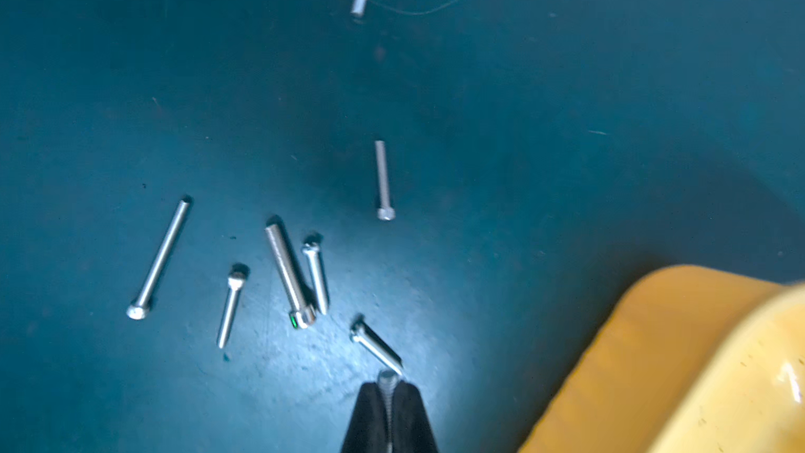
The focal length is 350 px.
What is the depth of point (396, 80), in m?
0.167
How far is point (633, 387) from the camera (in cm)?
14.7
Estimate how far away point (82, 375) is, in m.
0.167
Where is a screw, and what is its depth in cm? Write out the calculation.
Position in the image: (138, 308)
Edges: (133, 319), (190, 202)
Apparent size = √((190 - 133)² + (319 - 202)²) = 130 px
Physical size ≈ 5.7 cm
Distance from the camera = focal length · physical size / apparent size = 350 · 5.7 / 130 = 15.3 cm
